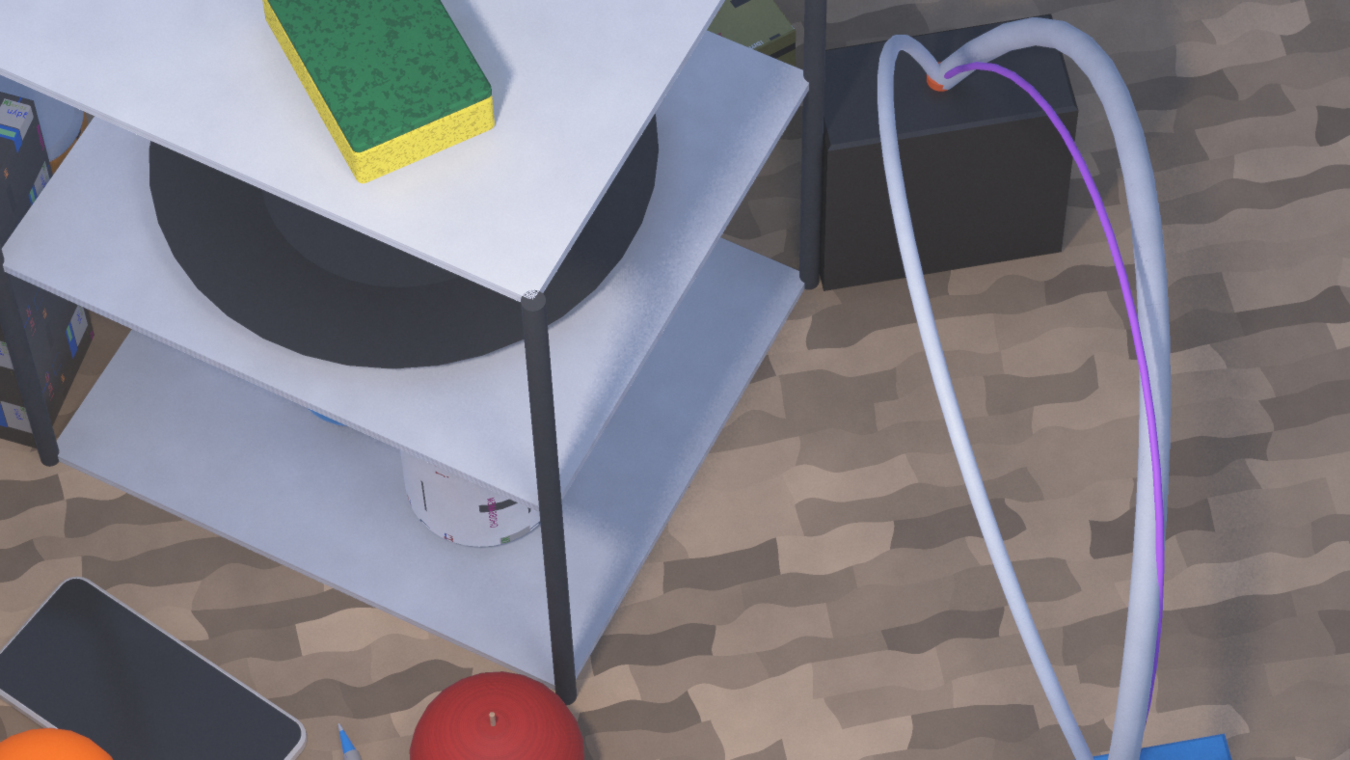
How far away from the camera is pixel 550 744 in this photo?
1.978 metres

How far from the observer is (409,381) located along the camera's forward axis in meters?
1.941

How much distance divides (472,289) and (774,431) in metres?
0.245

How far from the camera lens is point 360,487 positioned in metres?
2.122

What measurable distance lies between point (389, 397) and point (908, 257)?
257mm

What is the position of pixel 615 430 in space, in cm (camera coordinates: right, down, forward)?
(-3.0, 2.6, 213.6)

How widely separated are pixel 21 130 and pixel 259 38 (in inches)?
8.44

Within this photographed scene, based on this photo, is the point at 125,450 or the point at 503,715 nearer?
the point at 503,715

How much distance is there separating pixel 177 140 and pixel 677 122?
1.009 feet

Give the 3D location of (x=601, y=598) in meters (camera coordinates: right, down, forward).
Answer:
(-0.037, 0.109, 2.088)

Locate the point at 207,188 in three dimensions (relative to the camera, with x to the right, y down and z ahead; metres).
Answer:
(-0.220, -0.090, 1.983)

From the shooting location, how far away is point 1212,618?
2084mm

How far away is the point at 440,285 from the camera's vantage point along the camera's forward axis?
6.435ft

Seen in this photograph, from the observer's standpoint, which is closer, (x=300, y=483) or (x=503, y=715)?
(x=503, y=715)

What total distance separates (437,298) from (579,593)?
0.207 meters

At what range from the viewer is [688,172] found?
1997mm

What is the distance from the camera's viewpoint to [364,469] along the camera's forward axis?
2.127 metres

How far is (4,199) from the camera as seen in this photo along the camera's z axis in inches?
78.22

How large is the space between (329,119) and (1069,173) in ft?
1.616

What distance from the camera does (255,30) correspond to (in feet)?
5.967
